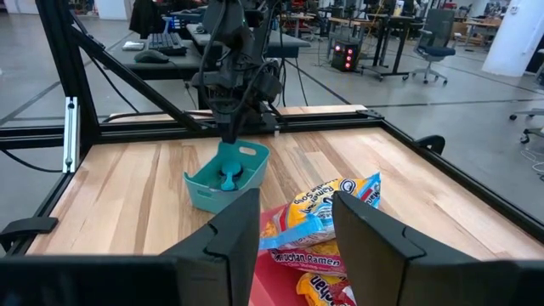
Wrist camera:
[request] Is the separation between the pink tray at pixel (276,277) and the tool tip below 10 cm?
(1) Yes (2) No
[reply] 2
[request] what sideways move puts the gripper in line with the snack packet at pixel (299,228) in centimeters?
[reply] Right by 1.6 cm
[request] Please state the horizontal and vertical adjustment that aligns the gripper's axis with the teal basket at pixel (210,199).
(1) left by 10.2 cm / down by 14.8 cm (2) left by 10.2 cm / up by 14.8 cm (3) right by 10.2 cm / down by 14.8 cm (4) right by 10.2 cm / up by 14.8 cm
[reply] 1
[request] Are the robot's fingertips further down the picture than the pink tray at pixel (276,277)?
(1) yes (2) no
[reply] 2
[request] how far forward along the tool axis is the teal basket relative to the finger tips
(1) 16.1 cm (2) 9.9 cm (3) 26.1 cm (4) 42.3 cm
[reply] 3
